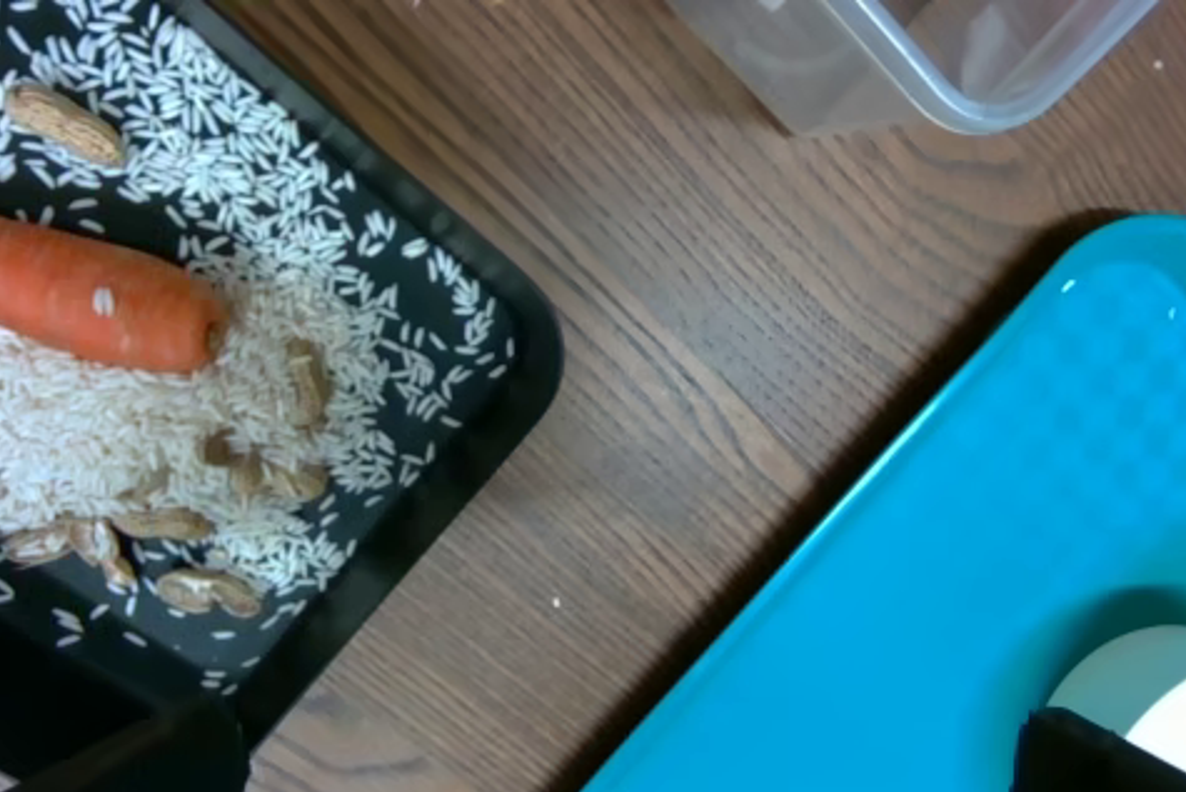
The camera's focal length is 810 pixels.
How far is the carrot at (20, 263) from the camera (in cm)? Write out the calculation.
Real size ≈ 2.6 cm
Edges: (4, 327), (31, 225)
Size in the image = sqrt((31 - 4)^2 + (327 - 225)^2) = 106 px
Depth = focal length * real size / size in the image = 810 * 2.6 / 106 = 19.9 cm
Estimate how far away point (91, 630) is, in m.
0.24
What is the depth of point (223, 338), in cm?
22.1
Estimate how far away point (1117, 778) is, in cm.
7.7
